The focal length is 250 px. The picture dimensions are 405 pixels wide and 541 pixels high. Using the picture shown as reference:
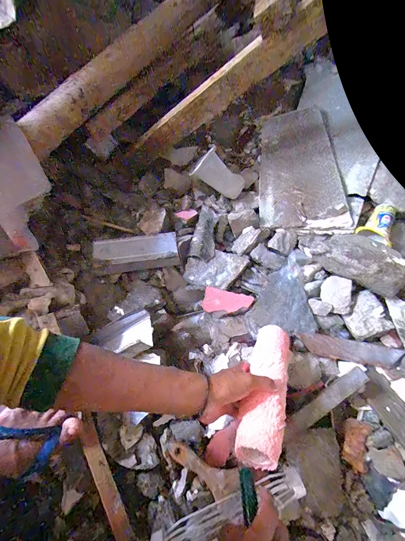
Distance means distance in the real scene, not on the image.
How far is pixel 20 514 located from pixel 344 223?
782 mm

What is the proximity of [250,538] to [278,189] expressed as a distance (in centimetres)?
69.5

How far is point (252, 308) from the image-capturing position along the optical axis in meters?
0.56

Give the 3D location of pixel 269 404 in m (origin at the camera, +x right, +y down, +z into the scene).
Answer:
(0.096, 0.193, 0.360)

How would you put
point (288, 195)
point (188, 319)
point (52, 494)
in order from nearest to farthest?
point (52, 494)
point (188, 319)
point (288, 195)

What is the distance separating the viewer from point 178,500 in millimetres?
415

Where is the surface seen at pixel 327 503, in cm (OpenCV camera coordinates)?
(21.0, 39.0, 42.0)

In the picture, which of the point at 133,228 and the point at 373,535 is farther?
the point at 133,228

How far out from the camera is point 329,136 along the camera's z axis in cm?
67.8

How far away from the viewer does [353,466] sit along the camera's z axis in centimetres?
44.2

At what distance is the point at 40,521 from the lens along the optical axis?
0.37m

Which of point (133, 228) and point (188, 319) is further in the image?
point (133, 228)

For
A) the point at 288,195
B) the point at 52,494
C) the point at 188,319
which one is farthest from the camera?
the point at 288,195

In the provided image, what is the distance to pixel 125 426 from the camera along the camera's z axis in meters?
0.44

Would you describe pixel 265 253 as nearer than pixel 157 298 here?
No

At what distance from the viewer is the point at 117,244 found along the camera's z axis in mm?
573

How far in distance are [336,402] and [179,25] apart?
79.3 centimetres

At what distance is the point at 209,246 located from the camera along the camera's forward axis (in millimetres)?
600

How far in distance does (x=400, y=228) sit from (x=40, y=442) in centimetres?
79.8

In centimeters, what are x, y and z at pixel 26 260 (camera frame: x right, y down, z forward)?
(-37.3, -2.2, 52.9)

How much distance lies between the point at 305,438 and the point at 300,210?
19.05 inches

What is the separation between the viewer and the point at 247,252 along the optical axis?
24.15 inches

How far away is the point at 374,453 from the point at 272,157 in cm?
70.4
